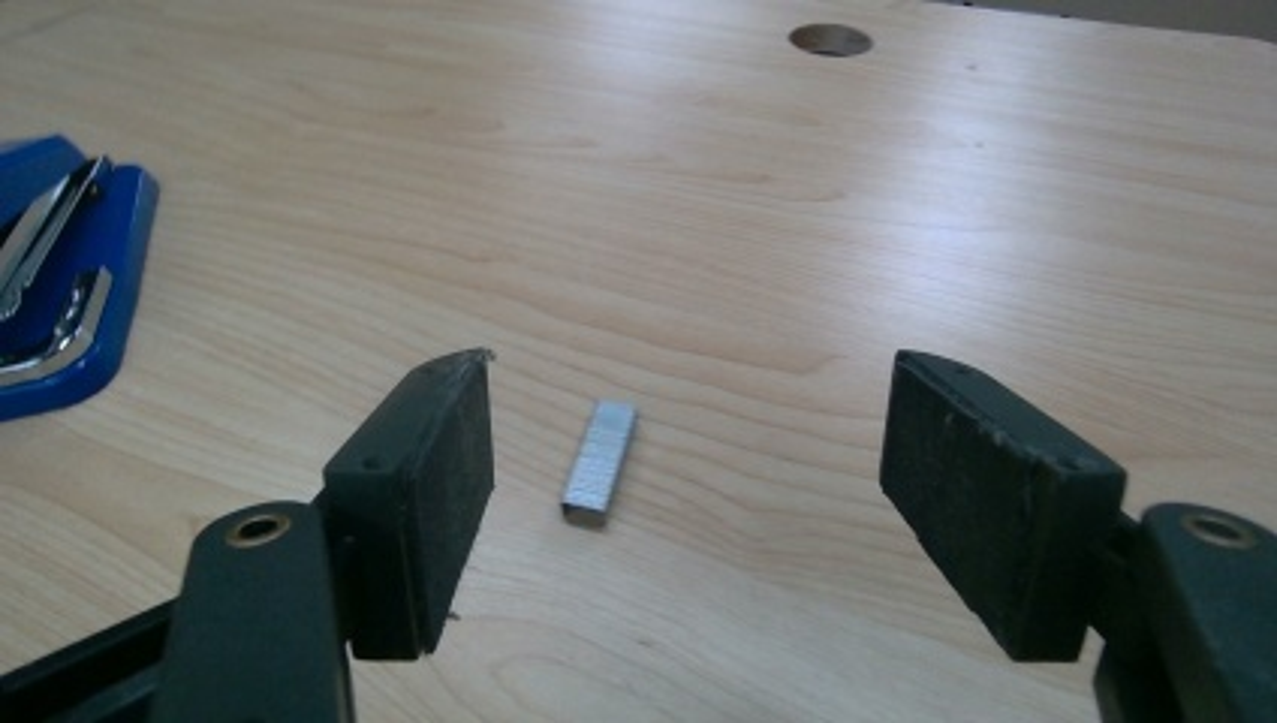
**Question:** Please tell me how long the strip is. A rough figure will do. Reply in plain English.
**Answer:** Around 38 mm, longest side.

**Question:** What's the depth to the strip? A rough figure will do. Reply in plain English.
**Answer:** I'd estimate 184 mm.

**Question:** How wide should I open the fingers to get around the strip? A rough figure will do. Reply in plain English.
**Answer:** Maybe 14 mm.

